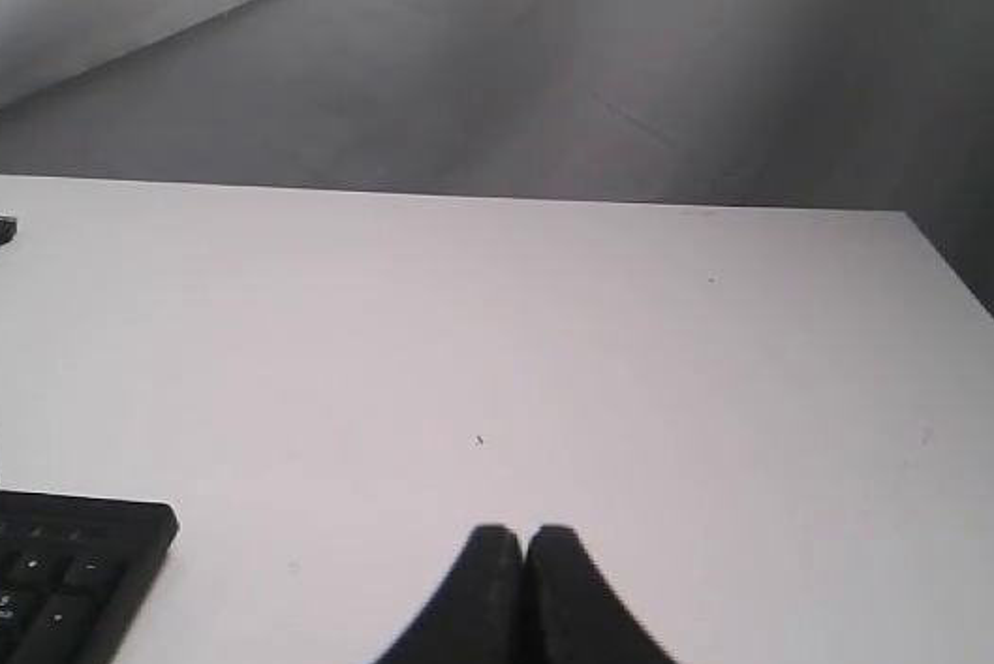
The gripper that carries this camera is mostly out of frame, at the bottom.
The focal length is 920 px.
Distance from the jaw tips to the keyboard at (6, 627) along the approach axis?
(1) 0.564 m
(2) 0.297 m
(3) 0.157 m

(3) 0.157 m

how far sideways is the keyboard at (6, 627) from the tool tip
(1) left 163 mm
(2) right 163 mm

(1) left 163 mm

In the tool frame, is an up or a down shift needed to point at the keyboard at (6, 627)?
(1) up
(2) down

(2) down

